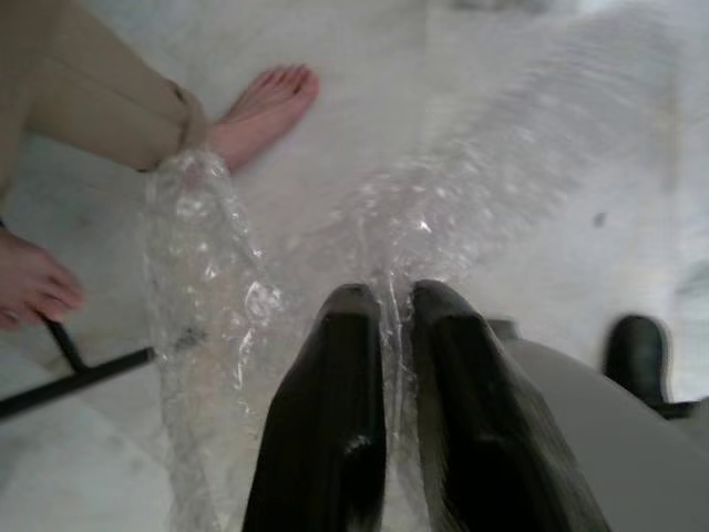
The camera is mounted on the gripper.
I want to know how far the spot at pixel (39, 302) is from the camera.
I'd say 46.7 cm.
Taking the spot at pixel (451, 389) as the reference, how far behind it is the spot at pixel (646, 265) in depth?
Roughly 51.5 cm farther from the camera.
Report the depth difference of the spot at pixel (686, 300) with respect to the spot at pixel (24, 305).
It's 11.4 cm farther away.
